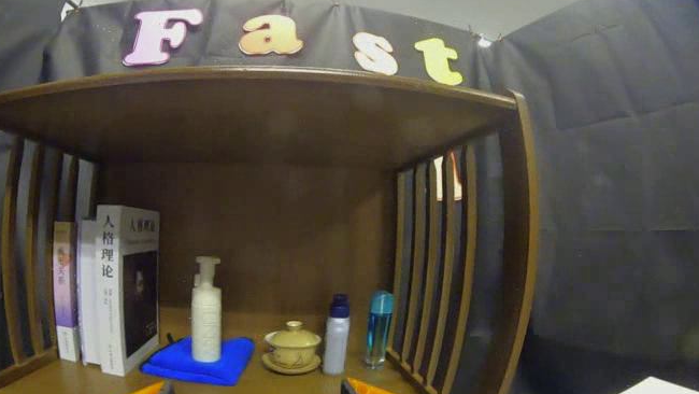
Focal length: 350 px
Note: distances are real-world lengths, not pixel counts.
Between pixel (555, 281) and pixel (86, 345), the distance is 1.160m.
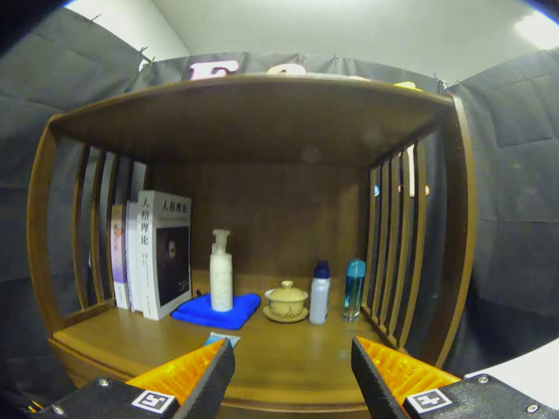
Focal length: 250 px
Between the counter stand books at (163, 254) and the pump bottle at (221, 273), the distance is 0.118m.
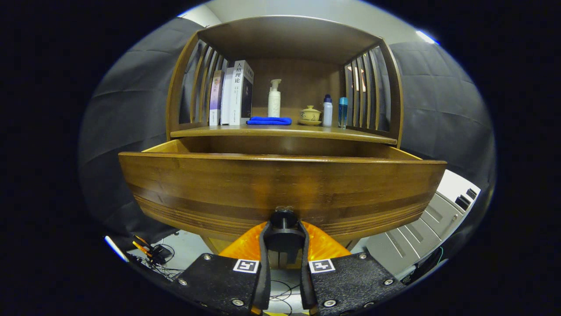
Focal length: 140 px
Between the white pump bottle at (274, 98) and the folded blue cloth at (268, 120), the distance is 0.102m.
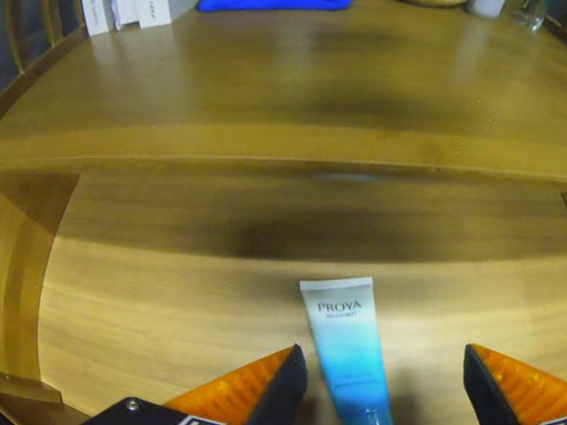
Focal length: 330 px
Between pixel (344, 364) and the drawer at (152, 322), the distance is 0.134m.
